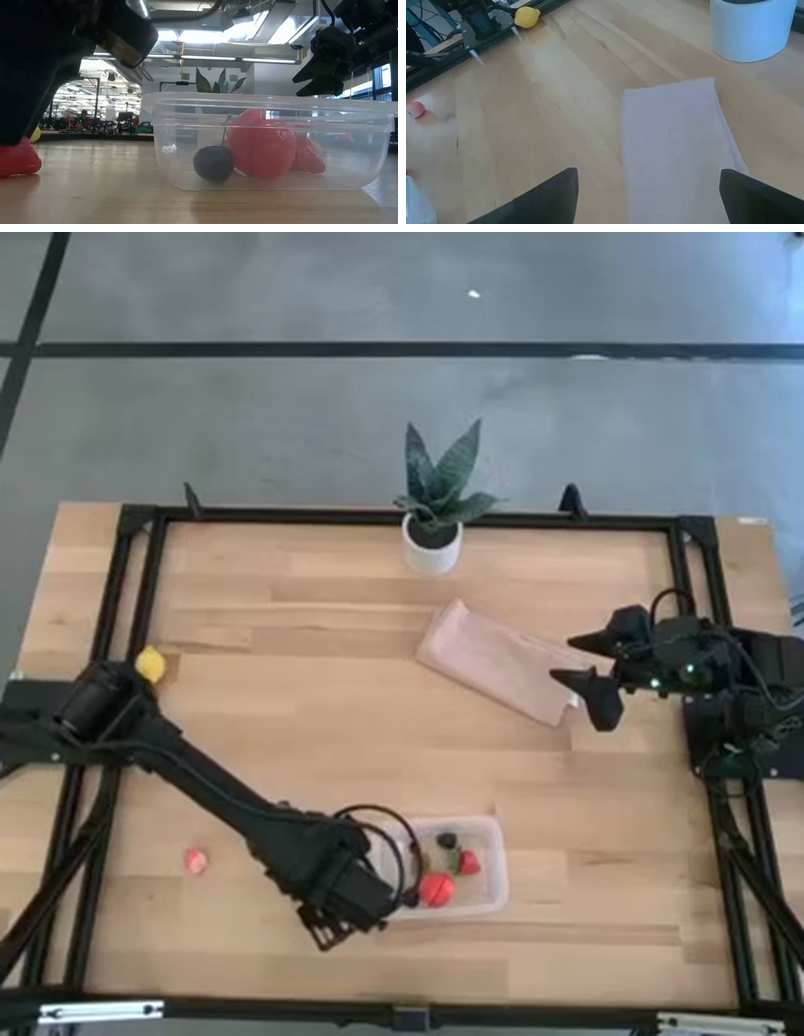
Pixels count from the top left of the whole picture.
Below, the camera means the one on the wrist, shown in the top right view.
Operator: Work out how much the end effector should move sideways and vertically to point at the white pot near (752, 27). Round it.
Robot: right 0.12 m; up 0.07 m
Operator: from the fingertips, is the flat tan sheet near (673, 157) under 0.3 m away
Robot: yes
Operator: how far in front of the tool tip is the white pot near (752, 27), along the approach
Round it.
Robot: 0.22 m
